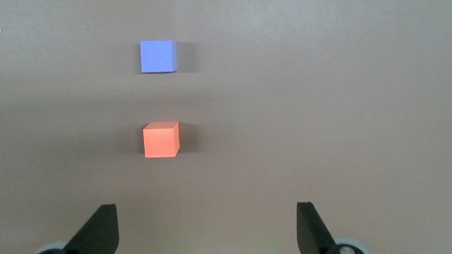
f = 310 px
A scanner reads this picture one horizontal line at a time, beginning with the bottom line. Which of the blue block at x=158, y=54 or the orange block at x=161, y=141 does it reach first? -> the orange block
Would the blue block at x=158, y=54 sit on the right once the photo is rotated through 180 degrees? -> yes
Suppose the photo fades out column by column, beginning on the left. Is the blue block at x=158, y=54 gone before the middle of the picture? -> yes
